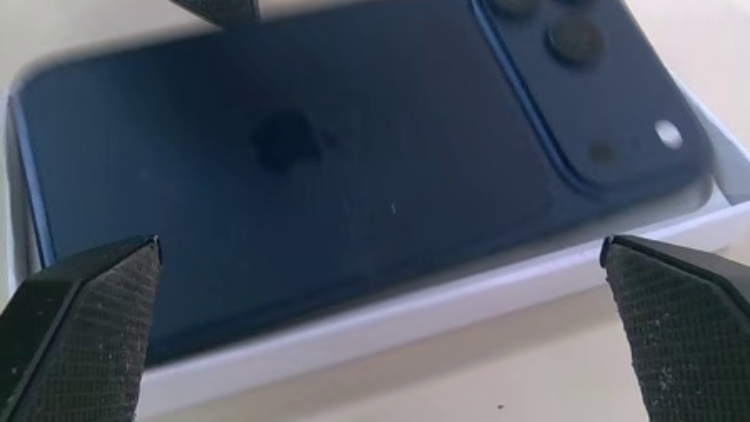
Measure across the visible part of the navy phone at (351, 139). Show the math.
Physical size ≈ 17.8 cm
Opposite edges: (35, 237), (650, 48)
Size in the image = √((650 − 35)² + (237 − 48)²) = 643 px
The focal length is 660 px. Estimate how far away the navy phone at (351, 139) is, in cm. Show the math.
Distance = focal length × physical size / size in the image = 660 × 17.8 / 643 = 18.3 cm
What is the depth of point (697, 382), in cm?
7.7
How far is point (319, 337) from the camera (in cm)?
15.2
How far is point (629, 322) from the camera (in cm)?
9.6
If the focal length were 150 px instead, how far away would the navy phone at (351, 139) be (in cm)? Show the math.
Distance = focal length × physical size / size in the image = 150 × 17.8 / 643 = 4.2 cm
